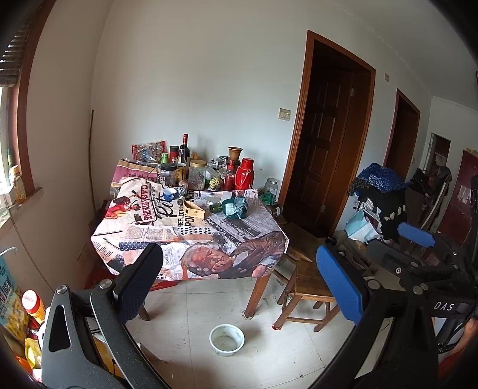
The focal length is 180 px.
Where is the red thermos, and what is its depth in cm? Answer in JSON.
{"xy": [244, 178], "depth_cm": 100.2}
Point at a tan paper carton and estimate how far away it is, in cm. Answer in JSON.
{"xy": [194, 211], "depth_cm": 78.2}
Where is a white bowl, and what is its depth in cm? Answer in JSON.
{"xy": [226, 339], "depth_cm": 84.5}
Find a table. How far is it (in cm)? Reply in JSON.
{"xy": [167, 236], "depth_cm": 62.1}
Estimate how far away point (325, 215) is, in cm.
202.6
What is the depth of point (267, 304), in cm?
114.5
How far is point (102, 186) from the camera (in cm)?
112.2
